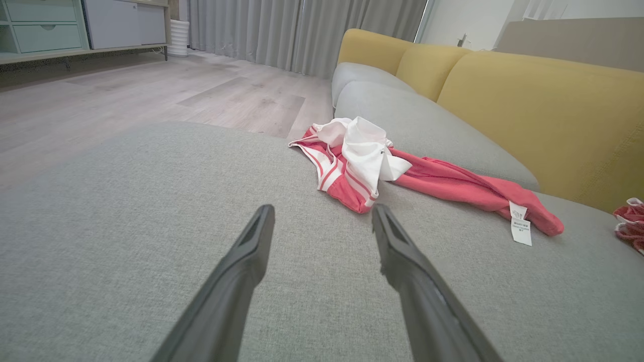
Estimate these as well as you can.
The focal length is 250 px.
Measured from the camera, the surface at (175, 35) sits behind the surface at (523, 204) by 223 cm.
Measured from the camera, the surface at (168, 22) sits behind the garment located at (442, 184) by 195 cm.
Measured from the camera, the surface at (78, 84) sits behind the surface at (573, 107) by 77 cm.
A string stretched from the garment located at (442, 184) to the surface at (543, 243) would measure 15 cm.
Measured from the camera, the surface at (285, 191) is 29 cm away.
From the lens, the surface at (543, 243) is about 31 cm away.
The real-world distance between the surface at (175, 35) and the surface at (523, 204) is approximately 335 cm.
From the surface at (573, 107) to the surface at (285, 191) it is 90 cm.
